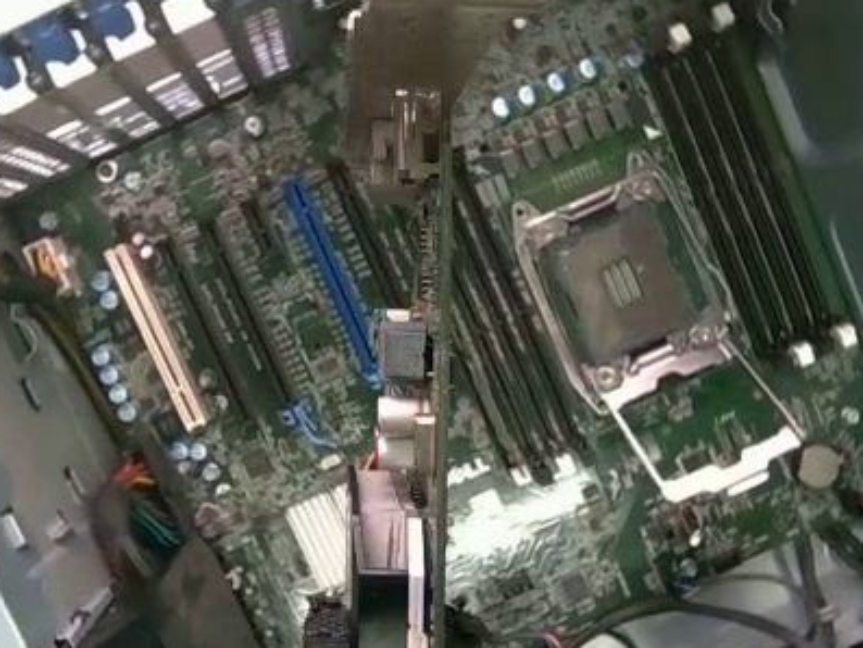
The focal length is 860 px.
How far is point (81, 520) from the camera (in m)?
0.32
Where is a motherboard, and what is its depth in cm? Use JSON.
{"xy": [635, 218], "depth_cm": 37.7}
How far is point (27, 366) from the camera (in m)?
0.34
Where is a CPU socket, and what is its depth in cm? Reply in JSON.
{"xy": [629, 296], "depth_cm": 38.0}
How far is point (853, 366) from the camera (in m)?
0.39
